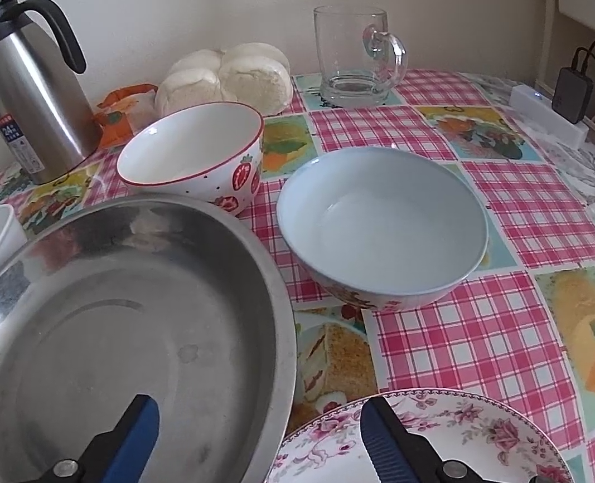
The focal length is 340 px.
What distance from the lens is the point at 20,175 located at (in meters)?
0.413

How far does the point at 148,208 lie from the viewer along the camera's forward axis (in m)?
0.201

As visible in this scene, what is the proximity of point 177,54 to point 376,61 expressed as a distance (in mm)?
302

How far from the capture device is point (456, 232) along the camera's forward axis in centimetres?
18.2

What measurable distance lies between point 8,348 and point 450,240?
29.5 centimetres

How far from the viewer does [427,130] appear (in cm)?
33.2

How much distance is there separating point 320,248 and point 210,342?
8.0cm

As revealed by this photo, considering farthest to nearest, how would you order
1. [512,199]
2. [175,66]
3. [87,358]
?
[175,66]
[512,199]
[87,358]

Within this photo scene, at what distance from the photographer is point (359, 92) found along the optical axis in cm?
36.8

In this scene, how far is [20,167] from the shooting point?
0.428 m

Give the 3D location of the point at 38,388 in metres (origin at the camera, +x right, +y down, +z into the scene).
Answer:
(-0.153, 0.081, 0.146)

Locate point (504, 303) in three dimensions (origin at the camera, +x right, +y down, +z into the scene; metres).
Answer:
(0.137, 0.033, 0.192)

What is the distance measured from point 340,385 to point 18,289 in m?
0.226

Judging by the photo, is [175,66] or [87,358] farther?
[175,66]

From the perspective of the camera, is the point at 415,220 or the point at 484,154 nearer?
the point at 415,220

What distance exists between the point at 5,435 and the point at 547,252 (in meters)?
0.398

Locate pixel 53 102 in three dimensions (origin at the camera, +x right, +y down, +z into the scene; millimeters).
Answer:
(-288, -191, 321)

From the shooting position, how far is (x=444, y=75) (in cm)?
44.1

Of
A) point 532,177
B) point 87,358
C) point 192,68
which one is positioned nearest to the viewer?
point 87,358

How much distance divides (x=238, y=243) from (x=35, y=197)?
1.178 ft

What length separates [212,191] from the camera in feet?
0.709

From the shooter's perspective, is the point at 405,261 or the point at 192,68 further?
the point at 192,68

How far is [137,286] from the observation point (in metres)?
0.191
